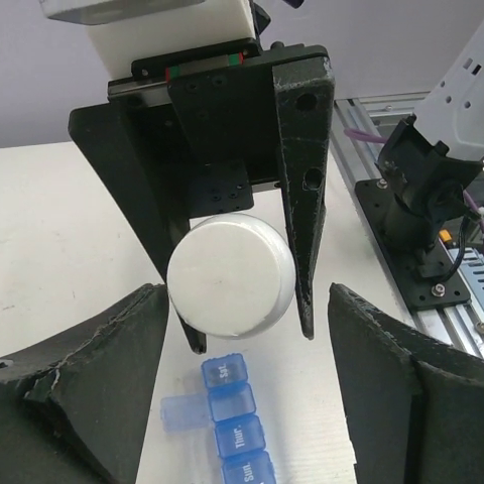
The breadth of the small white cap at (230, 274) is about 1.7 inches.
